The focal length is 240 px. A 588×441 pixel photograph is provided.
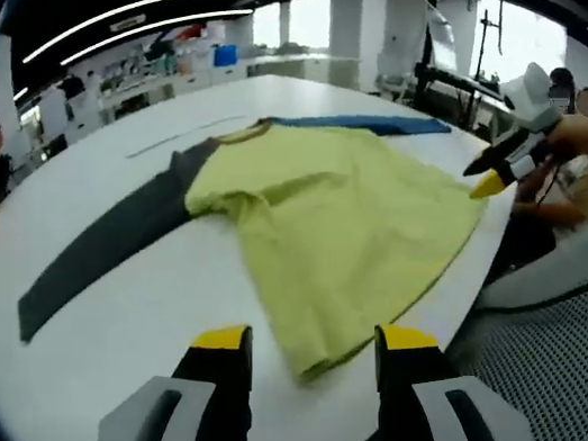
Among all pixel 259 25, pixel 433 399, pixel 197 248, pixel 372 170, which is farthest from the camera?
pixel 259 25

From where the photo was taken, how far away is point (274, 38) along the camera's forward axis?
435.8cm

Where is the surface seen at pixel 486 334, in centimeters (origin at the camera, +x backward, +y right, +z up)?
(-12.2, 14.6, -8.8)

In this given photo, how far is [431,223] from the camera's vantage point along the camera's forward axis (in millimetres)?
230

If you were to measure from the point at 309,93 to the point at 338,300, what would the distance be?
0.700 meters

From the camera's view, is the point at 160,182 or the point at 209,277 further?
the point at 160,182

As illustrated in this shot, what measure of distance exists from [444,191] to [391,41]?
4.833 m

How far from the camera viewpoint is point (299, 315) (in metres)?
0.163

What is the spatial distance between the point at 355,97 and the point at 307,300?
2.268 ft

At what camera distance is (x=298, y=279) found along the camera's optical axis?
187 millimetres

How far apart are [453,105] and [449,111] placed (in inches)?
3.22

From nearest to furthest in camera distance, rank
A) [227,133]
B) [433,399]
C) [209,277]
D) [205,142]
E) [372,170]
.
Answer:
1. [433,399]
2. [209,277]
3. [372,170]
4. [205,142]
5. [227,133]

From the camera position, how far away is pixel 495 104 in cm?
119.3

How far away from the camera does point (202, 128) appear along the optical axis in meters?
0.487

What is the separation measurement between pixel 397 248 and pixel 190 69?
254.6 centimetres

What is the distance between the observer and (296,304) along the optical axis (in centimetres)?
17.0

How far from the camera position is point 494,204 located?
10.12 inches

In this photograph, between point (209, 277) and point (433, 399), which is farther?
point (209, 277)

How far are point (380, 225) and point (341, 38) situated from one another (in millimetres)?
4467

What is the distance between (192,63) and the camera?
1851 mm

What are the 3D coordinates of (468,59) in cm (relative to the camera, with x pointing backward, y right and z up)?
(-248.4, 282.9, 276.8)

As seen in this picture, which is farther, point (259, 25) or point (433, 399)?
point (259, 25)

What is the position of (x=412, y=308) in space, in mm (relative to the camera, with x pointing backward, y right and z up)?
(-160, 91, -68)
